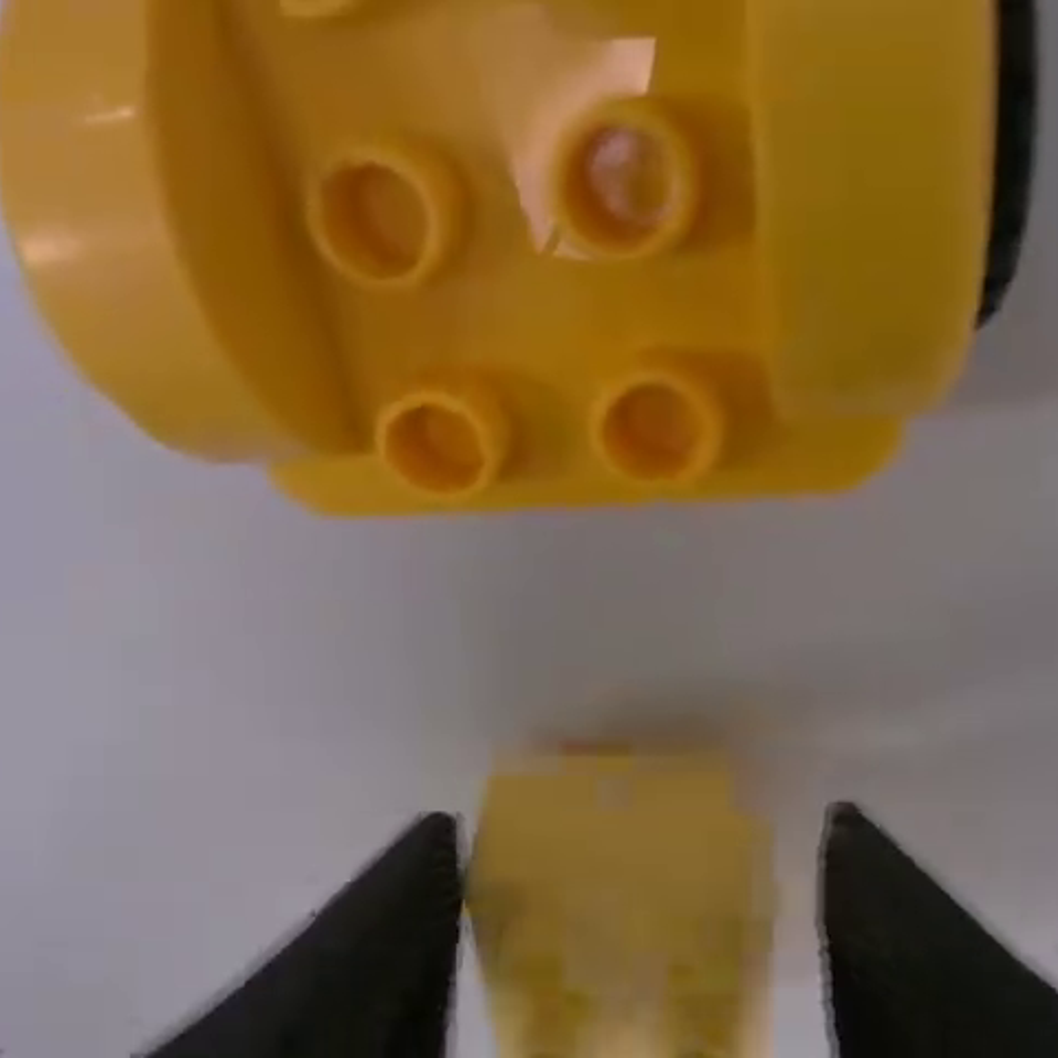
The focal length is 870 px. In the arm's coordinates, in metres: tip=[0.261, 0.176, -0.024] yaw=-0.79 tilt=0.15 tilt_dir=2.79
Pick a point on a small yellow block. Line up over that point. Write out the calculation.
Small yellow block: pixel (622, 904)
Where the gripper would land: (641, 856)
Error right in the image ≈ -0.001 m
Error up in the image ≈ 0.005 m (as if seen from straight overhead; perspective puts the point's pixel below the landing spot)
Image right, in the arm's axes = (cos(yaw), sin(yaw)) = (cos(-0.79), sin(-0.79)) = (0.704, -0.710)
Image up, in the arm's axes = (-sin(yaw), cos(yaw)) = (0.710, 0.704)
Move = error right × image right + error up × image up = -0.001 × (0.704, -0.710) + 0.005 × (0.710, 0.704) = (0.003, 0.004) m
New position = tip + move = (0.261, 0.176) + (0.003, 0.004) = (0.264, 0.180) m
Distance to move = √(0.003² + 0.004²) = 0.005 m
Lined up before the move (within 0.02 m)? 0.005 < 0.02, so yes
